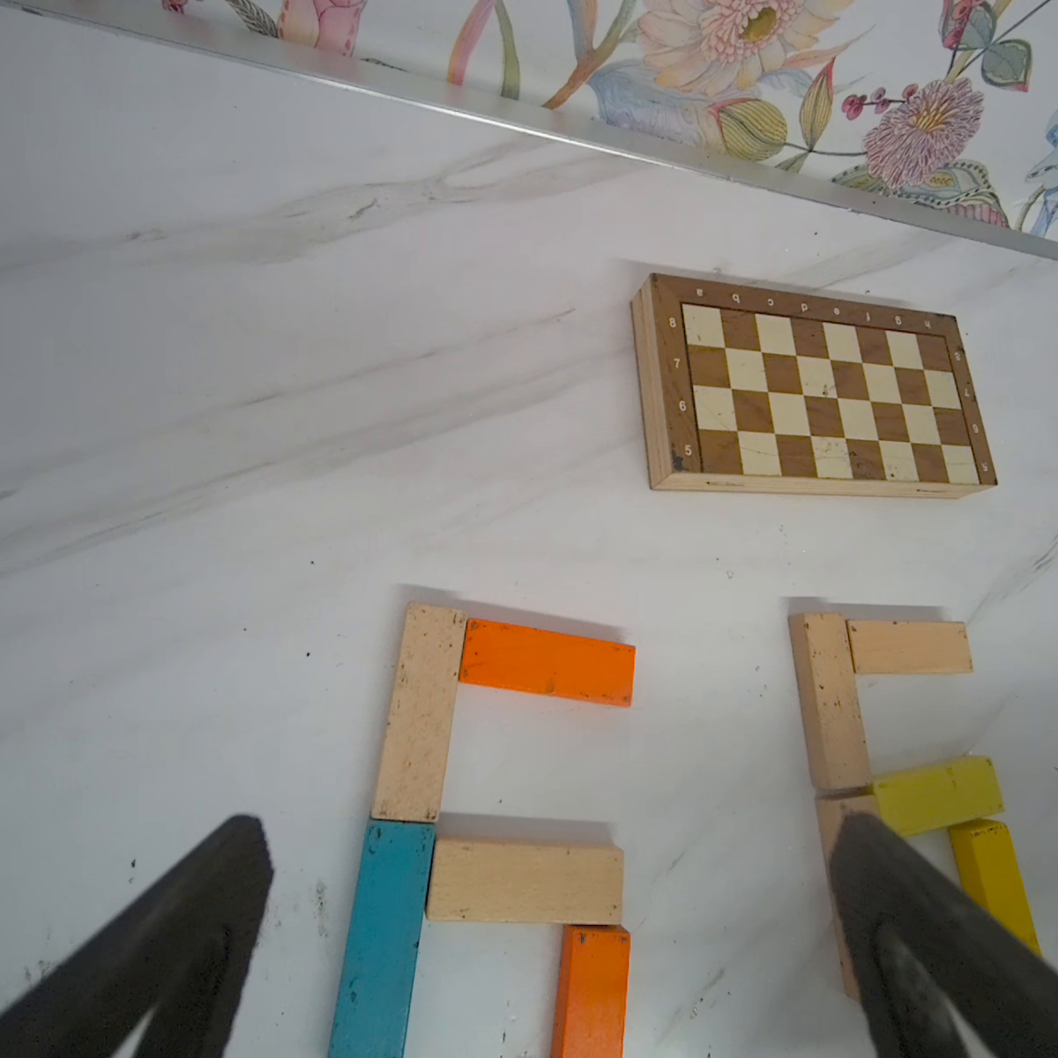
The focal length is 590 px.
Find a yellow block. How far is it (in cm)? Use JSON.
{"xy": [981, 843], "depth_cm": 33.6}
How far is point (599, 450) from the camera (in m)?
0.35
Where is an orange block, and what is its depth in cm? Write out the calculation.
Pixel: (517, 659)
Opposite edges: (463, 650), (633, 675)
Apparent size = sqrt((633 - 463)^2 + (675 - 650)^2) = 172 px
Actual size ≈ 8.8 cm
Depth = focal length * actual size / apparent size = 590 * 8.8 / 172 = 30.2 cm
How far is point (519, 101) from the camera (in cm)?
43.2
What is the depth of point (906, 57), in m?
0.42
